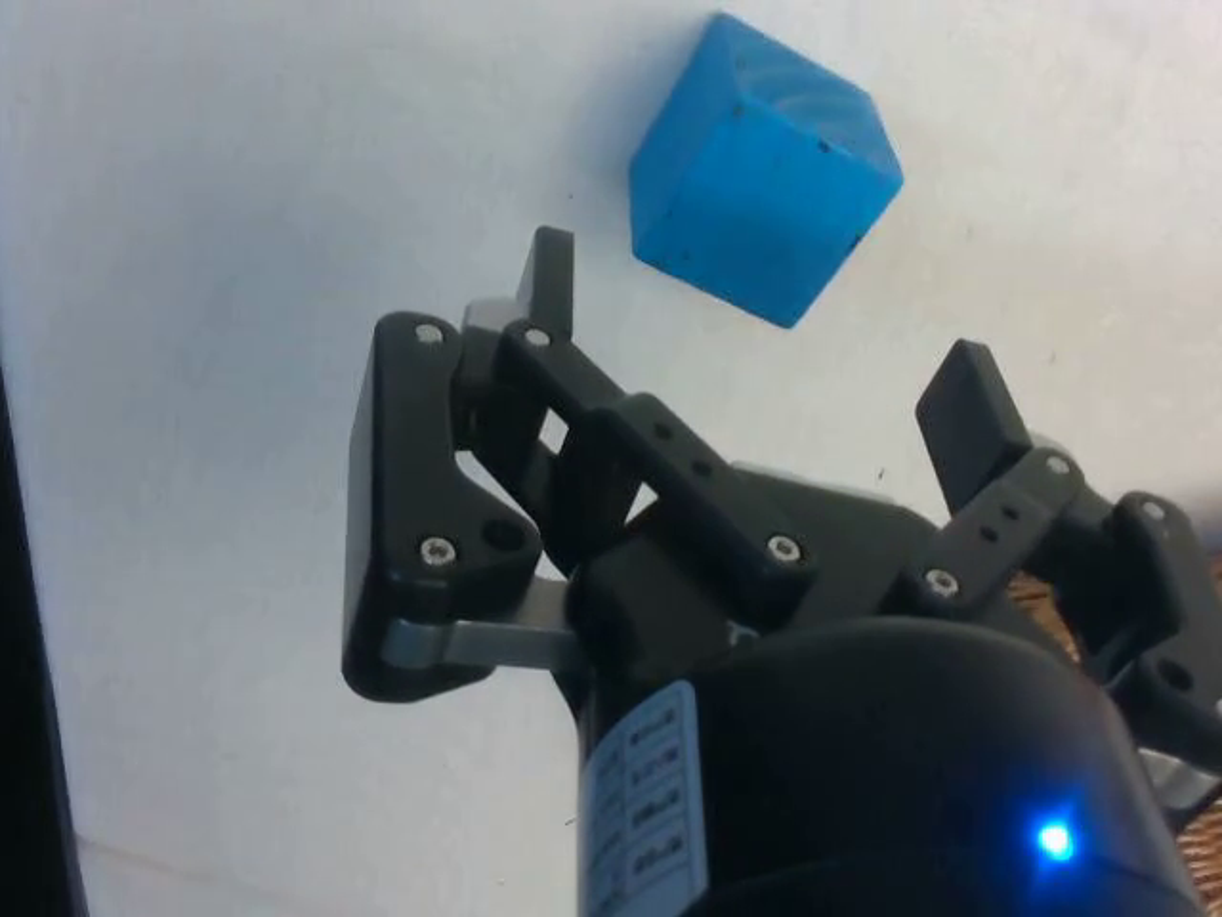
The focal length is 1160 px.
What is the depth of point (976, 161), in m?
0.327
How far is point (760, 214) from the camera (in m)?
0.282
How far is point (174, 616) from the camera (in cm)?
45.2
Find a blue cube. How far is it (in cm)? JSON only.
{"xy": [766, 167], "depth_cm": 27.3}
